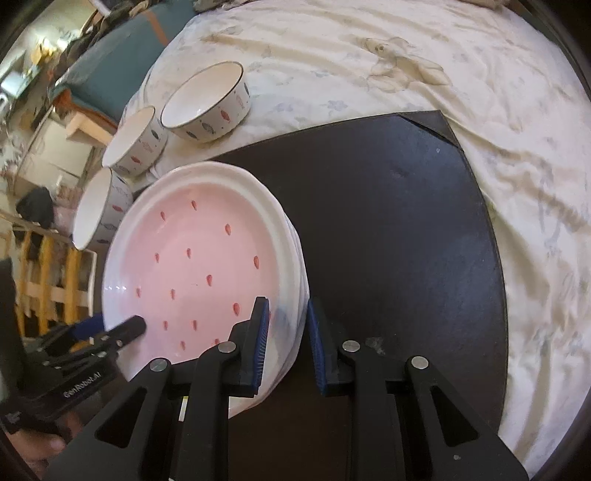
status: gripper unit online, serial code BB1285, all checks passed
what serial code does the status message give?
the serial code is BB1285.
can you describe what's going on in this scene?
a black gripper with blue-lined fingers is reaching over a table with a pale patterned cloth and a dark mat. the rim of a pink and white plate with small red marks sits between the fingers, and three white patterned bowls are lined up behind it. a cluttered room with some wooden furniture shows at the left edge.
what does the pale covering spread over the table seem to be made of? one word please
fabric
whats closer to the camera the dark mat at (388, 221) or point (168, 101)
The dark mat at (388, 221)
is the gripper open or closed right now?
it's open
